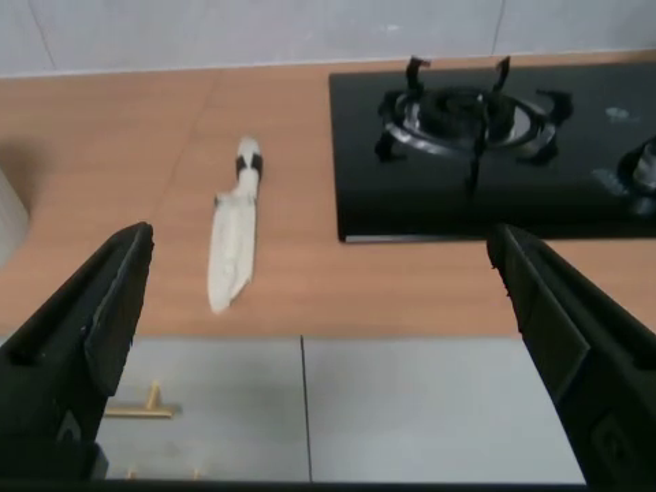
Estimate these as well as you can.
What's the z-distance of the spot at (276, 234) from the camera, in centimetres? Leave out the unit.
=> 45
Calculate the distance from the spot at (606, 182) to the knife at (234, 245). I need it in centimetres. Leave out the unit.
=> 41
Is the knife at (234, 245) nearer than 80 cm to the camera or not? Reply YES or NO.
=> YES
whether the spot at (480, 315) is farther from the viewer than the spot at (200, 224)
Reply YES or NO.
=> NO
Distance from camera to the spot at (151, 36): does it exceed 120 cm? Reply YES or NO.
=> NO
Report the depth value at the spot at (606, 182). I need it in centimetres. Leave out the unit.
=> 51
